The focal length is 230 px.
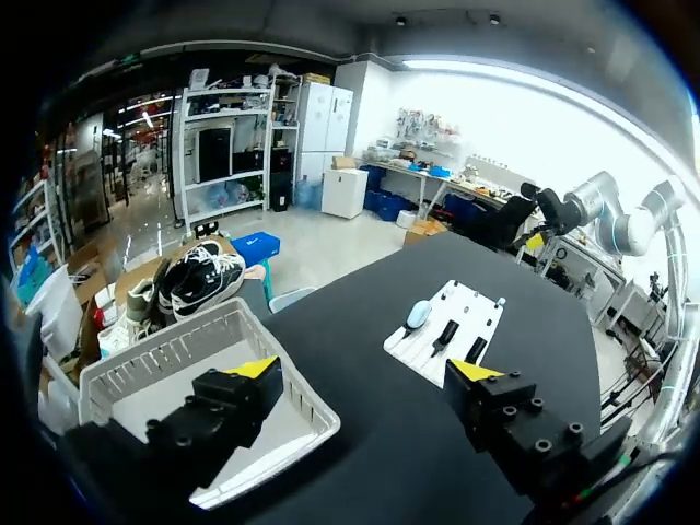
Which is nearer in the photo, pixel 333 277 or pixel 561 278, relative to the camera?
pixel 333 277

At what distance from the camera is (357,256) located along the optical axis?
220.5 cm

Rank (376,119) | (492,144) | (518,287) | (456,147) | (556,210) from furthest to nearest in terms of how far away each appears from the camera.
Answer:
(376,119), (456,147), (492,144), (518,287), (556,210)

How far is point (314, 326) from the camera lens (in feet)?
1.302

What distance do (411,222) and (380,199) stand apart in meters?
0.585

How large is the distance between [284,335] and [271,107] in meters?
3.087

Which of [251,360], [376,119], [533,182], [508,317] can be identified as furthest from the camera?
[376,119]

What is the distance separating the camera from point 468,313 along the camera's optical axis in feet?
1.527

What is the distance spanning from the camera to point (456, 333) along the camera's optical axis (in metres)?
0.411

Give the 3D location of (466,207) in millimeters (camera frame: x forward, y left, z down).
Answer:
(2451, -1177, -801)

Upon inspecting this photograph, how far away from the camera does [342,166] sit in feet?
9.107

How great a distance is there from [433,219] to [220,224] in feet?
8.958

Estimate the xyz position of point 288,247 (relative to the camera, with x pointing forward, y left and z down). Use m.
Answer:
(2.178, 0.768, -0.273)

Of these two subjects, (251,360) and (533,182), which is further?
(533,182)

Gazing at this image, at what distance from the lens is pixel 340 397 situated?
0.289 m

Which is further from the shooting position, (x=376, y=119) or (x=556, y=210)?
(x=376, y=119)

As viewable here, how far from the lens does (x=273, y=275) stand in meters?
1.776

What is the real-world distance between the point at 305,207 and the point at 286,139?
1.106 metres

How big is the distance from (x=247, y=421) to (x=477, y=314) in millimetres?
495

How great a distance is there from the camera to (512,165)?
2354mm

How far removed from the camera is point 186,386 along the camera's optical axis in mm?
239

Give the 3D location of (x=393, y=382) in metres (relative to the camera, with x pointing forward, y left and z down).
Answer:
(0.321, -0.041, 0.161)

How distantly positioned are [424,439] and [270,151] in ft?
10.910
